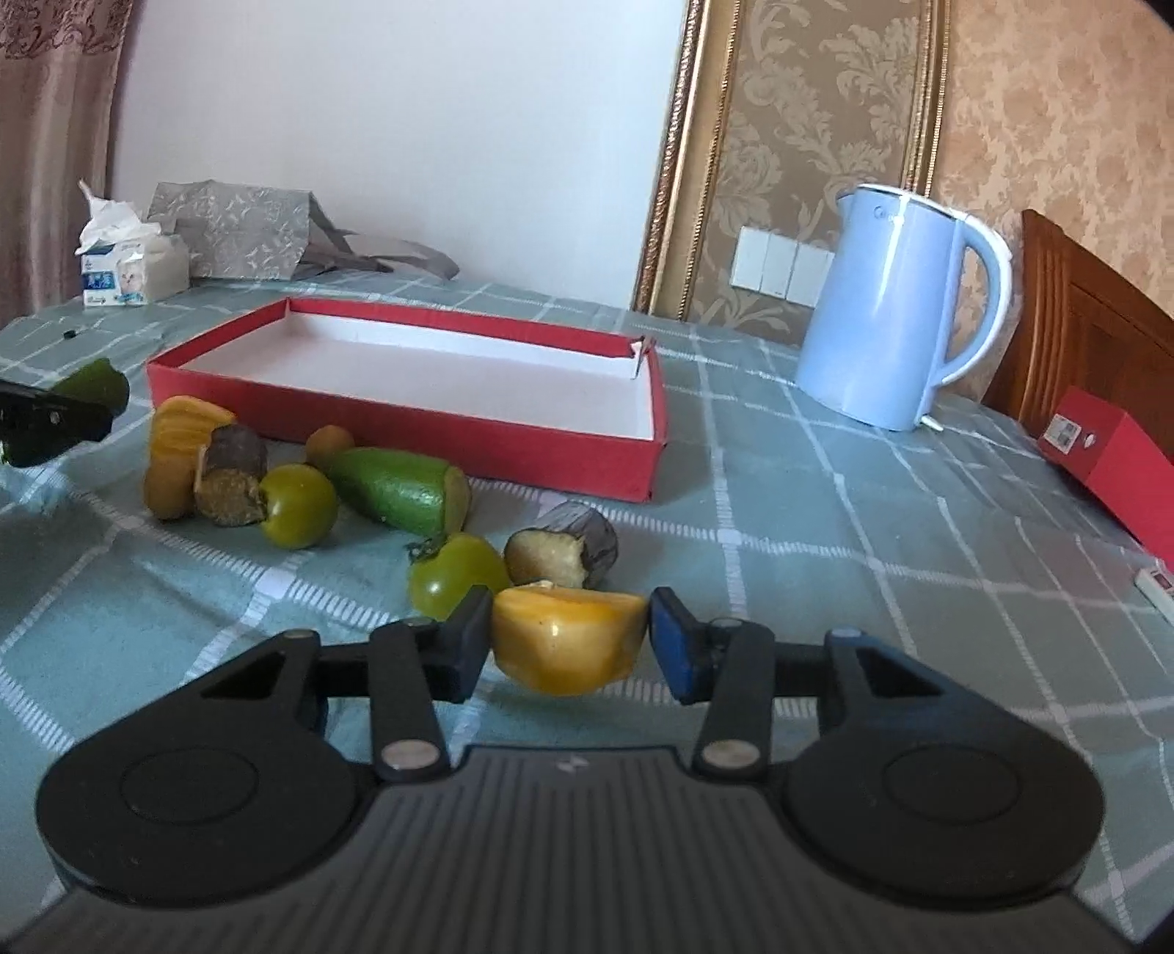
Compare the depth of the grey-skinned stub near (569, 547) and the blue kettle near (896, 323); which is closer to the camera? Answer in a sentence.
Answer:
Of the grey-skinned stub near (569, 547) and the blue kettle near (896, 323), the camera is closer to the grey-skinned stub.
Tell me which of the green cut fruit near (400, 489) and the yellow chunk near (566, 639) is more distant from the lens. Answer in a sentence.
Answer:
Of the green cut fruit near (400, 489) and the yellow chunk near (566, 639), the one sitting further away is the green cut fruit.
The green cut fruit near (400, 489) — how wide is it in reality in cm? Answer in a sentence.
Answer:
A grasp on the green cut fruit near (400, 489) requires a jaw opening of about 3.3 cm.
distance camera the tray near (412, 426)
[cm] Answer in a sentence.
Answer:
The depth of the tray near (412, 426) is 26.4 cm.
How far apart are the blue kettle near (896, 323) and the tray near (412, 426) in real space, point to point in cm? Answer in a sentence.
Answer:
The distance of the blue kettle near (896, 323) from the tray near (412, 426) is about 44.8 cm.
